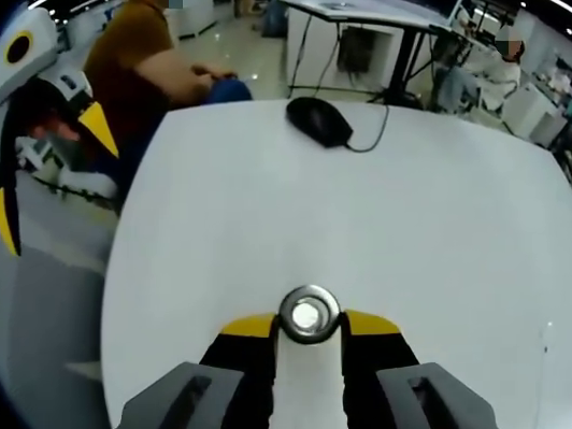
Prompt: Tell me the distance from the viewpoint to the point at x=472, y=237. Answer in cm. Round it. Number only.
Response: 22

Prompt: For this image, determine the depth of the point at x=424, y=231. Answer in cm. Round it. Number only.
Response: 23

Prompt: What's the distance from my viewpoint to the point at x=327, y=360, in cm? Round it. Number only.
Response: 17

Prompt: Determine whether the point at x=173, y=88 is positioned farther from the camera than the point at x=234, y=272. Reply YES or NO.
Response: YES

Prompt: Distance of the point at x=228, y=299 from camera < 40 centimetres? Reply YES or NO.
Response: YES

